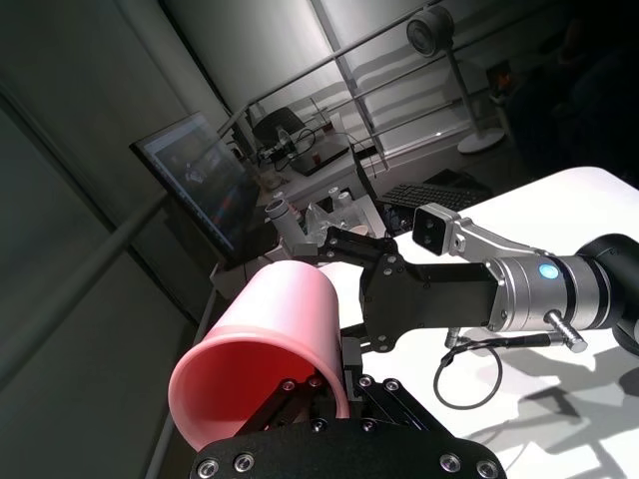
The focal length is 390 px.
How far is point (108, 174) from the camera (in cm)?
140.0
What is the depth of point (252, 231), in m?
1.409
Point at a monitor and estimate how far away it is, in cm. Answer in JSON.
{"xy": [195, 195], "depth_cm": 99.8}
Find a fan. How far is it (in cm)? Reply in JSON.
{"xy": [431, 30], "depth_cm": 224.1}
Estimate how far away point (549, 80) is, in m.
1.678
